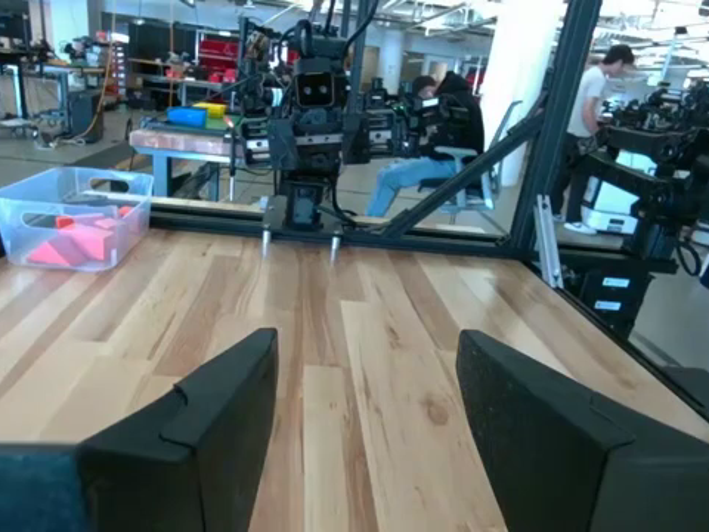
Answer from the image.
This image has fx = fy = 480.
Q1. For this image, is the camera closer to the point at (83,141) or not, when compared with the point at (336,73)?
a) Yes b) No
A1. b

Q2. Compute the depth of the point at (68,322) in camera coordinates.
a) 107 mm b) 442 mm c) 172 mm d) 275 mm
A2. b

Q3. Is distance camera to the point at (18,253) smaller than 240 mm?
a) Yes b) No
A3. b

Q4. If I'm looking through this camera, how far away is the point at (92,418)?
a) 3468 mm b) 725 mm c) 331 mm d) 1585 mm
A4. c

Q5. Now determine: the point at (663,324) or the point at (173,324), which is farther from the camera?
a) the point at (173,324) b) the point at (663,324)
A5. b

